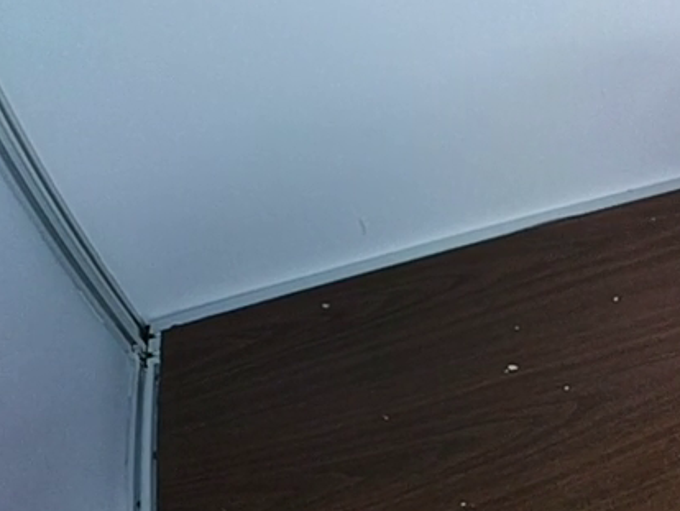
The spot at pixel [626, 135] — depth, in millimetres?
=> 586
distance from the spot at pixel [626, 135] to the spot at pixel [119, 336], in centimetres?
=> 65.8
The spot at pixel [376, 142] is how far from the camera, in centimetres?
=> 55.9
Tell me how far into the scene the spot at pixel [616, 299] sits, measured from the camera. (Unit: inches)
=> 20.3
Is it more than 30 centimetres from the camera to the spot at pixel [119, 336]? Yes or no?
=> yes
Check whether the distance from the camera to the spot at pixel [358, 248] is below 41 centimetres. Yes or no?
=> no
